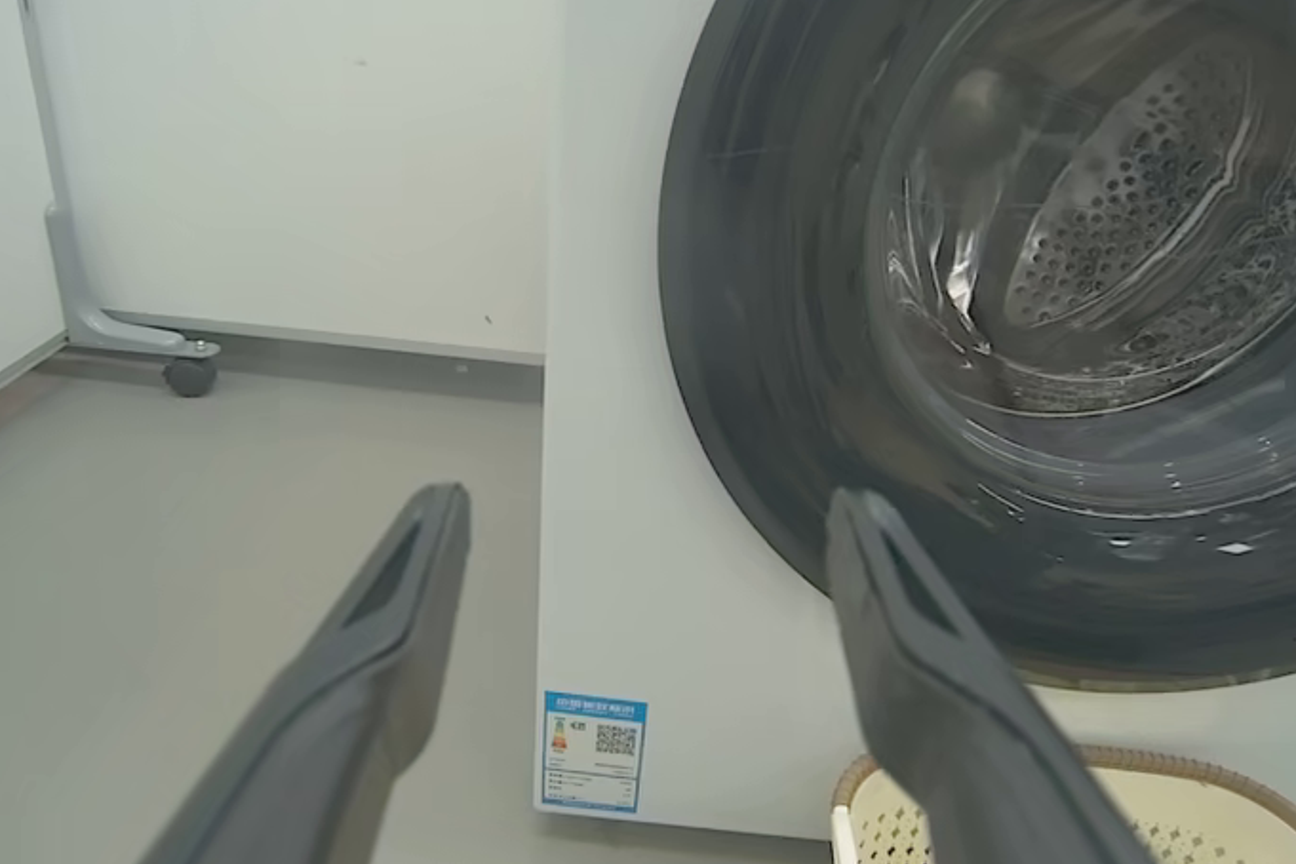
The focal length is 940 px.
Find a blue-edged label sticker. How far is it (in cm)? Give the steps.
Location: (590, 722)
Opposite edges: (543, 749), (642, 756)
Size in pixels = √((642 − 543)² + (756 − 749)²) = 99 px
Physical size ≈ 6.3 cm
Depth = focal length × physical size ÷ size in pixels = 940 × 6.3 ÷ 99 = 59.8 cm
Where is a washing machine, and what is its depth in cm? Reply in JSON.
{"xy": [1207, 176], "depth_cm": 45.6}
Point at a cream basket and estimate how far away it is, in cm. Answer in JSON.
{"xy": [1241, 845], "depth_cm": 54.0}
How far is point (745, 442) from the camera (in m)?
0.448
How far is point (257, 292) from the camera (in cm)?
113.7
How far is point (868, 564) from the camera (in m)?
0.091
